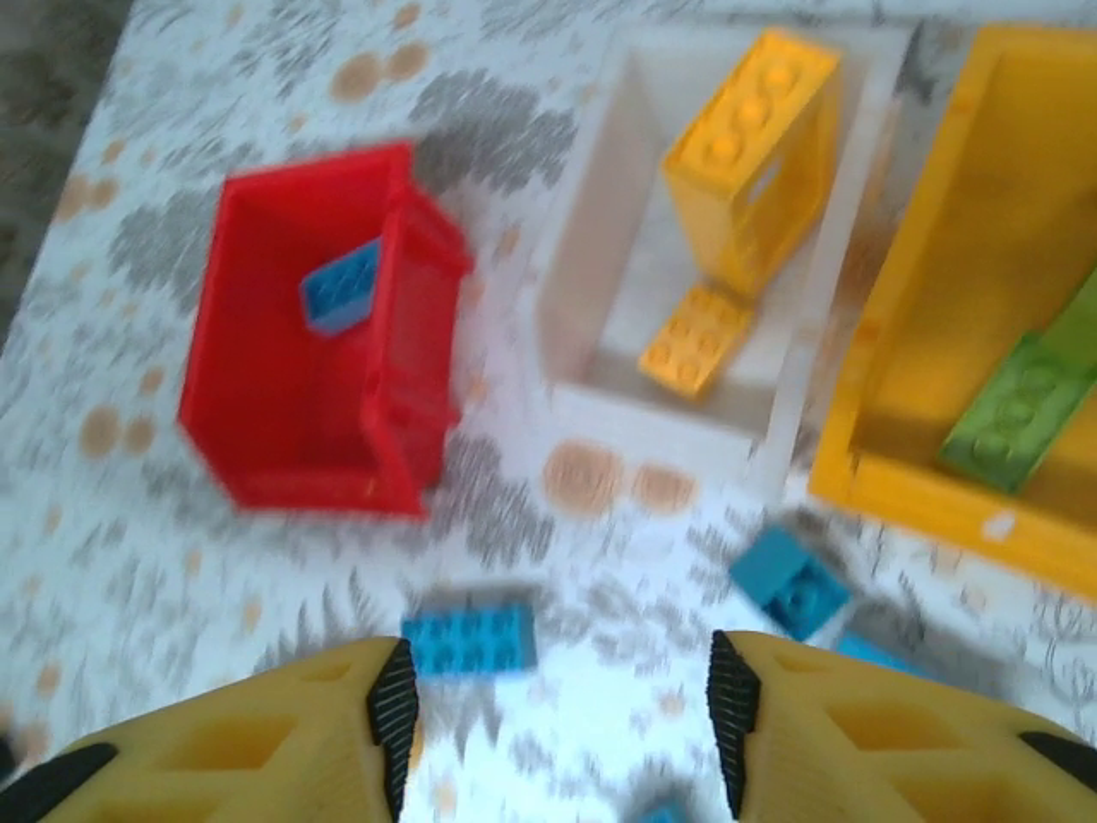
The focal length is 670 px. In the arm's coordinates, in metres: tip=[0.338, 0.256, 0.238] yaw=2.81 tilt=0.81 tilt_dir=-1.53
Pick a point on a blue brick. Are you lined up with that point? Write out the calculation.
Blue brick: at (775, 573)
Where the gripper would land if lowered straight down: (739, 628)
Offset right in the picture ≈ 0.018 m
Offset up in the picture ≈ 0.021 m
Picture right, in the arm's axes = (cos(yaw), sin(yaw)) = (cos(2.81), sin(2.81)) = (-0.946, 0.326)
Picture up, in the arm's axes = (-sin(yaw), cos(yaw)) = (-0.326, -0.946)
Move = offset right × picture right + offset up × picture up = 0.018 × (-0.946, 0.326) + 0.021 × (-0.326, -0.946) = (-0.024, -0.014) m
Goal = tip + move = (0.338, 0.256) + (-0.024, -0.014) = (0.314, 0.242) m
Length of the move = √((-0.024)² + (-0.014)²) = 0.028 m
Lined up (within 0.02 m)? 0.028 ≥ 0.02, so no
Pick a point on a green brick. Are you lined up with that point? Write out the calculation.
Green brick: at (1007, 429)
Where the gripper would land if lowered straight down: (739, 628)
Offset right in the picture ≈ 0.112 m
Offset up in the picture ≈ 0.074 m
Picture right, in the arm's axes = (cos(yaw), sin(yaw)) = (cos(2.81), sin(2.81)) = (-0.946, 0.326)
Picture up, in the arm's axes = (-sin(yaw), cos(yaw)) = (-0.326, -0.946)
Move = offset right × picture right + offset up × picture up = 0.112 × (-0.946, 0.326) + 0.074 × (-0.326, -0.946) = (-0.130, -0.033) m
Goal = tip + move = (0.338, 0.256) + (-0.130, -0.033) = (0.208, 0.223) m
Length of the move = √((-0.130)² + (-0.033)²) = 0.134 m
Lined up (within 0.02 m)? 0.134 ≥ 0.02, so no
